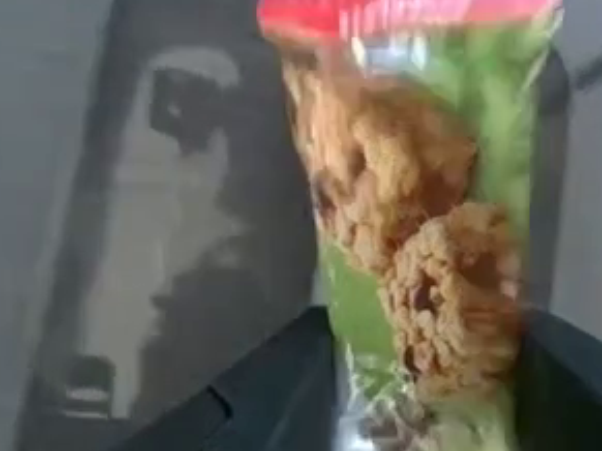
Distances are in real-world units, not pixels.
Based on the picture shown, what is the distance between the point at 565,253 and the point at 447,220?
3.71 inches

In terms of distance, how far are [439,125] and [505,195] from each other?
1.4 centimetres

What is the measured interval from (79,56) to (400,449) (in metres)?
0.121

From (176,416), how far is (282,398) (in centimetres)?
1.1

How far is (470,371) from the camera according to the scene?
0.095m

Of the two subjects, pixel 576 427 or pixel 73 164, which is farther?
pixel 73 164

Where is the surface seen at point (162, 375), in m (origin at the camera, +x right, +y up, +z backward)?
(-0.031, -0.034, -0.155)

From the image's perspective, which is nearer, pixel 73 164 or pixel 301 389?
pixel 301 389

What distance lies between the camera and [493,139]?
9.3 centimetres

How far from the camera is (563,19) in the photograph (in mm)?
187

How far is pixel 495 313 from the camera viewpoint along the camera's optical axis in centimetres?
9.4

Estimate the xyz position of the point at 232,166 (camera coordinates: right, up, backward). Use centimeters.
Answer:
(-1.6, 1.4, -16.5)

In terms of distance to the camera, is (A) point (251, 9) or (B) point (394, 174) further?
(A) point (251, 9)

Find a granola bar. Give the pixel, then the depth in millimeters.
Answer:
(416, 253), 95 millimeters

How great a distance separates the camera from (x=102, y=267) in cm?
15.8

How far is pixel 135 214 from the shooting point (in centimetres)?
16.0

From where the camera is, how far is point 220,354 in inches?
6.18

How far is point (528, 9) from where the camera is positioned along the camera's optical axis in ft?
0.303
